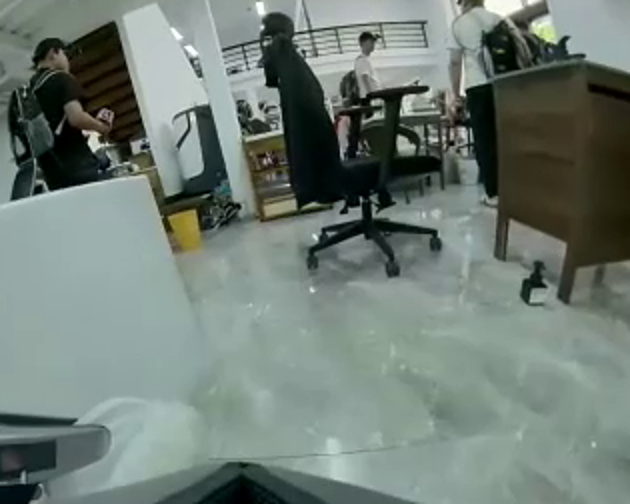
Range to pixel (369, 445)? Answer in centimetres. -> 51 cm.
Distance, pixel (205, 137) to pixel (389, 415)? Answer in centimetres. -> 352 cm.
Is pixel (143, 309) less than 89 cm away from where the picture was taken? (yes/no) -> Yes.
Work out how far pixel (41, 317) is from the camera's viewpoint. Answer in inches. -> 11 in.
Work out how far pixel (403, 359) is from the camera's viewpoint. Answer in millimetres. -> 758 mm.
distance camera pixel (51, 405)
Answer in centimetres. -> 25 cm.
